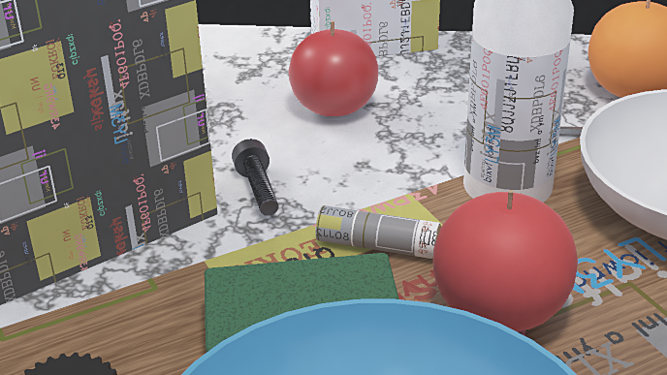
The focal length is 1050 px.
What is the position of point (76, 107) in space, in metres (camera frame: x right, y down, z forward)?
(-0.134, -0.042, 0.551)

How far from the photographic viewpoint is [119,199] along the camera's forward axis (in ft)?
1.954

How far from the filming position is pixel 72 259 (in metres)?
0.595

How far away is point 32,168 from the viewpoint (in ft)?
1.812

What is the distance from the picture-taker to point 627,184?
65.3 centimetres

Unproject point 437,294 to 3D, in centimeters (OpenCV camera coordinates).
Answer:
(5.7, 5.9, 58.0)

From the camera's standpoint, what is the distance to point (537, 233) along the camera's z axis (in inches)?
20.38

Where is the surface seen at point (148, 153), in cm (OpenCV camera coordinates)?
(-10.4, -1.9, 59.3)

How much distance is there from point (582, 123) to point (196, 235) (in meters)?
0.280

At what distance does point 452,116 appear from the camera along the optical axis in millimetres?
737

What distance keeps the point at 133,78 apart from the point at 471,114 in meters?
0.200

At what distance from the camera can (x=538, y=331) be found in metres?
0.553

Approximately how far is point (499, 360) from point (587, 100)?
324 mm

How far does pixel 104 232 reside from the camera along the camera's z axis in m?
0.600

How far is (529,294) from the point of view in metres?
0.514
